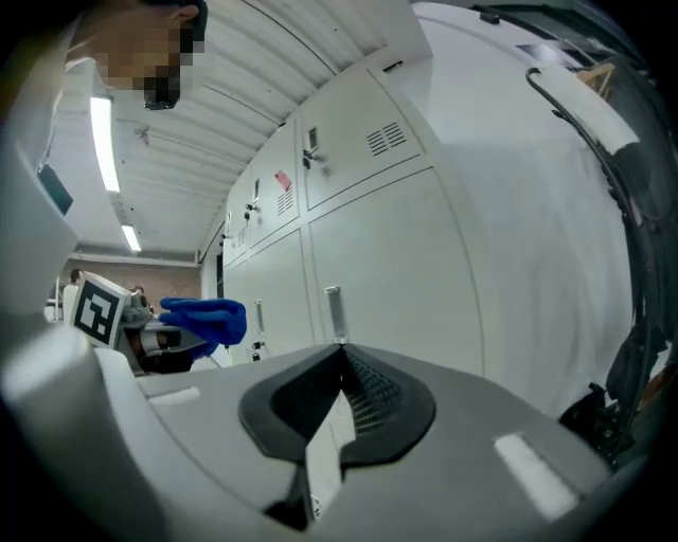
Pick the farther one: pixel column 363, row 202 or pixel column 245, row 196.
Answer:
pixel column 245, row 196
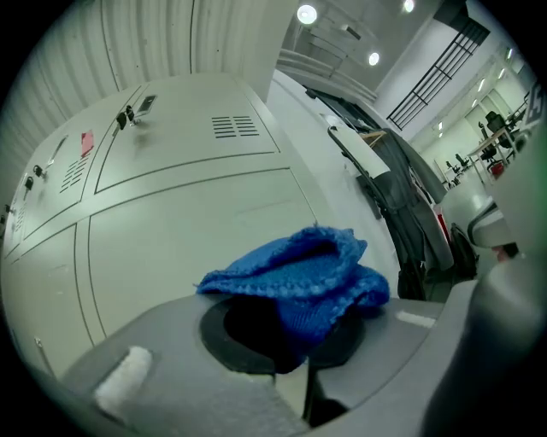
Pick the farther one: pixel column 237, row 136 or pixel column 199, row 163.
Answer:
pixel column 237, row 136
